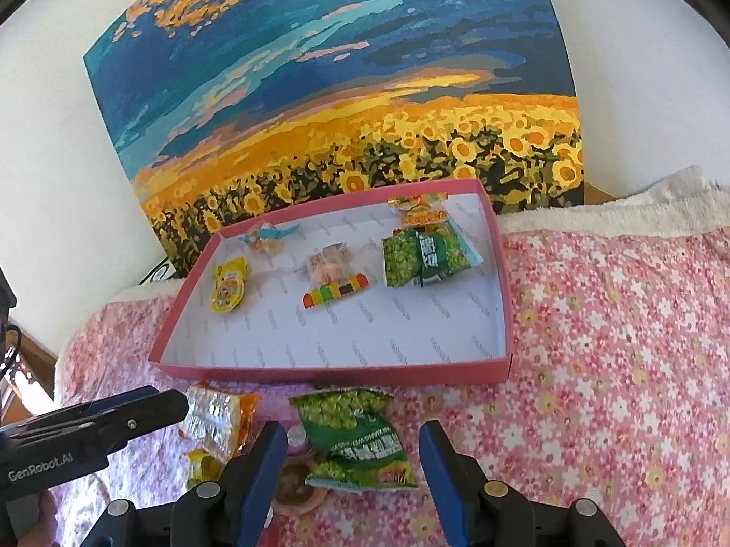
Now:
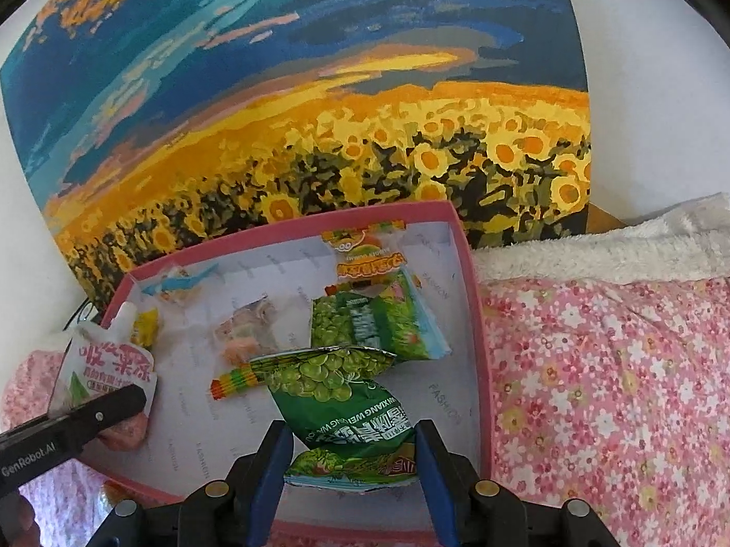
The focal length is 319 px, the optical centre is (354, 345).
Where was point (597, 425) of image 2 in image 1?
[590, 321]
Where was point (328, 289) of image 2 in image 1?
[396, 231]
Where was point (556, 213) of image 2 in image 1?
[558, 189]
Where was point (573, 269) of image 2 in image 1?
[570, 226]
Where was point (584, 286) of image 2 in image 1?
[577, 234]
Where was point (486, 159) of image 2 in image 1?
[503, 149]
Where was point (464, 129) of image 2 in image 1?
[486, 127]
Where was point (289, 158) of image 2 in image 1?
[362, 145]
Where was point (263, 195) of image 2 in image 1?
[342, 172]
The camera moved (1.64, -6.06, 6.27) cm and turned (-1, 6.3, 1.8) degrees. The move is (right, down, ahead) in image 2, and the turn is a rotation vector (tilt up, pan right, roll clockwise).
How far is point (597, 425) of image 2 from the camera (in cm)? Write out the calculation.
Match in image 1: (590, 321)
Lens distortion: too large to triangulate
Depth by eye ≈ 11.5 cm
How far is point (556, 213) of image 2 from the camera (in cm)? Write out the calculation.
Match in image 1: (558, 189)
Lens distortion: too large to triangulate
Depth by eye ≈ 17.4 cm
